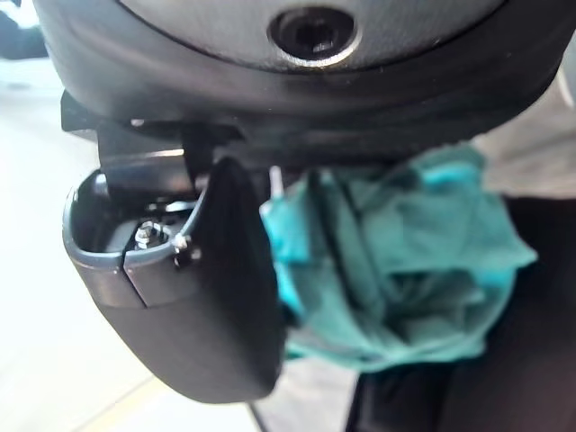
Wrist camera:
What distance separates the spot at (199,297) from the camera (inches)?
I'd say 2.2 inches.

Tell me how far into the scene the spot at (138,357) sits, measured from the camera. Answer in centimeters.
Roughly 6.6 centimeters.

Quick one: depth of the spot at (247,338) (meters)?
Around 0.070 meters.

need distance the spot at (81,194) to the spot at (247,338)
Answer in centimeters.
I get 5.2 centimeters.

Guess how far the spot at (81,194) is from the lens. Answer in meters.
Its depth is about 0.061 meters.

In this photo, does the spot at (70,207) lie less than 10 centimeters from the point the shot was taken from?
yes

